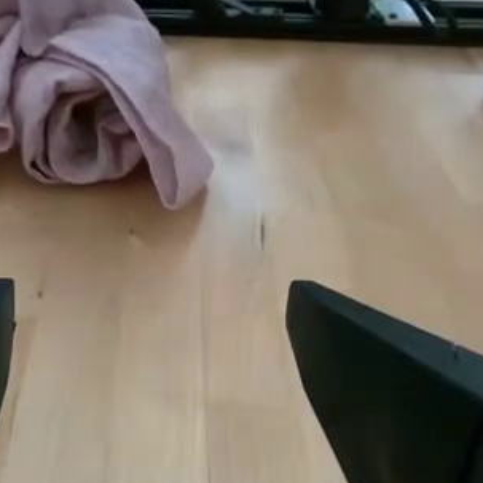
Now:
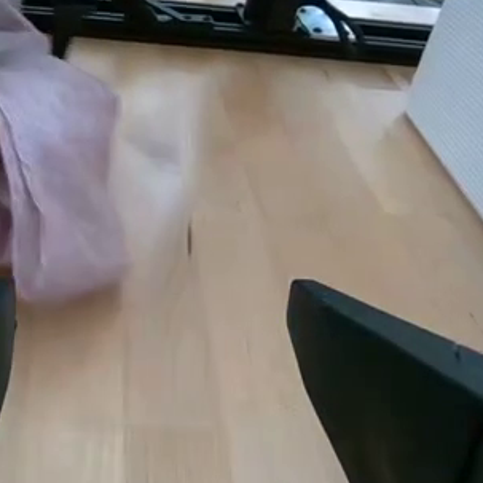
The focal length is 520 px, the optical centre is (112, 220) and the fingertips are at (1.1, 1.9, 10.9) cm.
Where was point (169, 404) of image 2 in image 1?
[246, 381]
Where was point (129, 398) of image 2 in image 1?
[209, 374]
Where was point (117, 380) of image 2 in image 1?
[197, 356]
